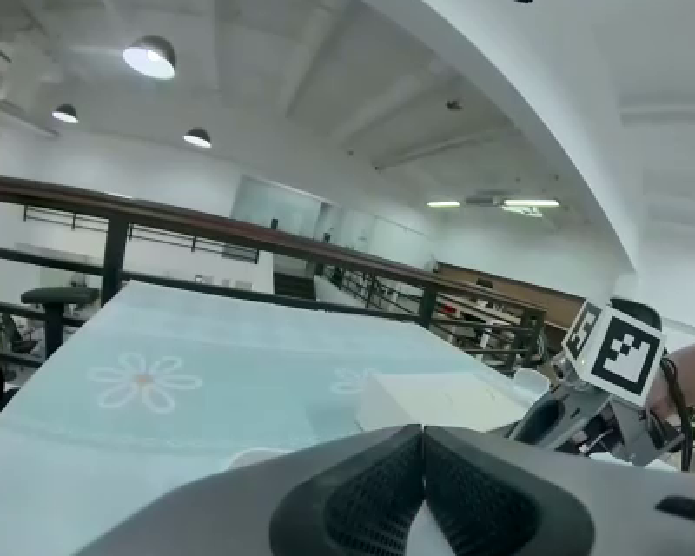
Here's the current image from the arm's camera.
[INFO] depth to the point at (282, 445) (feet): 1.0
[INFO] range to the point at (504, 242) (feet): 16.8
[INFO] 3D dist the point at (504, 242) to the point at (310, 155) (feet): 16.0
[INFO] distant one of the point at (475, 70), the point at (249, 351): point at (475, 70)
